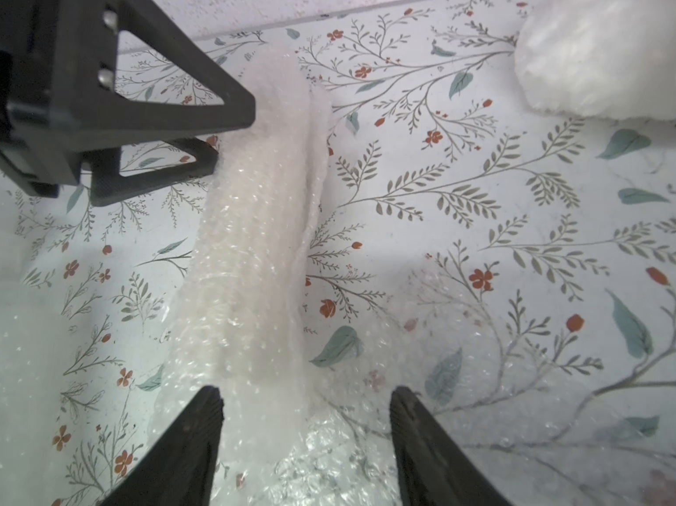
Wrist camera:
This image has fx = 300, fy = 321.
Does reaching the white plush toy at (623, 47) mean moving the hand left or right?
In the photo, the white plush toy at (623, 47) is found to the right of the gripper.
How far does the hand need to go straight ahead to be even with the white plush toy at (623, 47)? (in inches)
The remaining forward travel before the fingers are even with the white plush toy at (623, 47) is 4.7 inches.
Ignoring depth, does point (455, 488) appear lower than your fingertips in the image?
Yes.
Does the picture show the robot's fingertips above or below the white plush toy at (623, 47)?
The robot's fingertips appear below the white plush toy at (623, 47) in the picture.
